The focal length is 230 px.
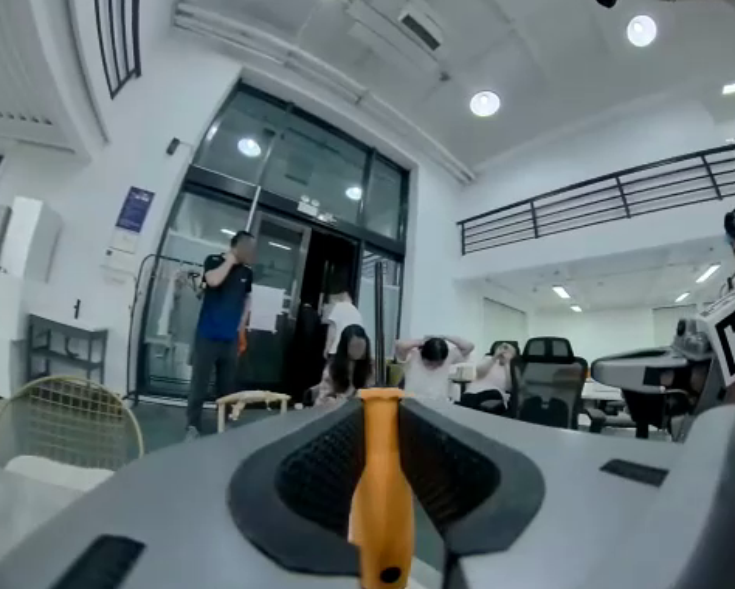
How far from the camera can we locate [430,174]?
4175mm

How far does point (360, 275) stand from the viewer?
340.4 cm

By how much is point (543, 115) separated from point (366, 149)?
346.7cm

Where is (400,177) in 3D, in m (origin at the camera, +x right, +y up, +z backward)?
(0.643, 2.320, -4.277)

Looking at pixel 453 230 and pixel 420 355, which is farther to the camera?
pixel 453 230

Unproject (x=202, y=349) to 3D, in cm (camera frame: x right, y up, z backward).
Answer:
(-131.5, -44.4, -164.7)

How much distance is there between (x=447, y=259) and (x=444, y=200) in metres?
1.24

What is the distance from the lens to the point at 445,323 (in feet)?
13.19

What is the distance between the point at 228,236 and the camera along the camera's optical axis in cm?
249.0

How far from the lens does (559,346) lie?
1198mm

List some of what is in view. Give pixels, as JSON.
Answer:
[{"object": "screwdriver", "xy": [380, 485]}]

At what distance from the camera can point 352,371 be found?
1.51 m

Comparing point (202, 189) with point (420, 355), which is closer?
point (420, 355)

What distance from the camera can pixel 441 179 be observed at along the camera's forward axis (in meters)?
4.37

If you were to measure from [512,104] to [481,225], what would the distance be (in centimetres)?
245.0

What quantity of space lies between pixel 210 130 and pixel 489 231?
473.7 centimetres

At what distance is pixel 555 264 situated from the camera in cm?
288.9

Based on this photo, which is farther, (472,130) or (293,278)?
(472,130)
